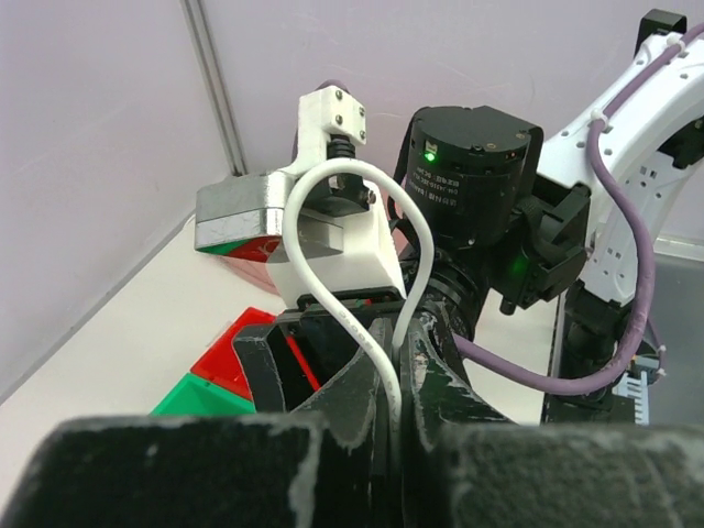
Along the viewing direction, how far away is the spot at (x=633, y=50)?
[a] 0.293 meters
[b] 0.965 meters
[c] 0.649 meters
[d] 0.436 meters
c
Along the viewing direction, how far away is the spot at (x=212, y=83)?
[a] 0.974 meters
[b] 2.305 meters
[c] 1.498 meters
a
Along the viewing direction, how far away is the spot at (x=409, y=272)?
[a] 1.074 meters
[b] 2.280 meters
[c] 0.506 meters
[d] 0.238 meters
d
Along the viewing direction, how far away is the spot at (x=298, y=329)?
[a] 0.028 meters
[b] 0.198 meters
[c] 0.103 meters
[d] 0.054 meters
b
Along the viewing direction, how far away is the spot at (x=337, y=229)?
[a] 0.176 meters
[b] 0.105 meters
a
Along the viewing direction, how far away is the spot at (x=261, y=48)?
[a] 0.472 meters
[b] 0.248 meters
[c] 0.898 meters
c
